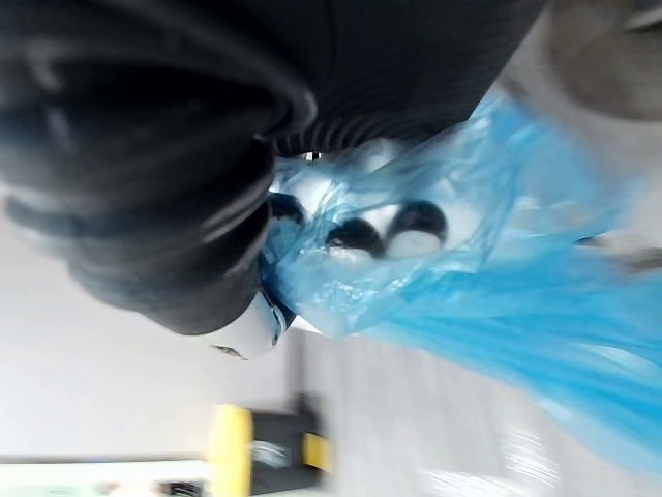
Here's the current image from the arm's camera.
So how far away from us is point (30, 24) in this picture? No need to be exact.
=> 58 millimetres
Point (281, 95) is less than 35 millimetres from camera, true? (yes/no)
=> no
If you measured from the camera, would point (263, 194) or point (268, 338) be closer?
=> point (263, 194)
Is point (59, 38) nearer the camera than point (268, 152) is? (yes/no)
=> yes
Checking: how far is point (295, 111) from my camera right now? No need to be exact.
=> 68 millimetres
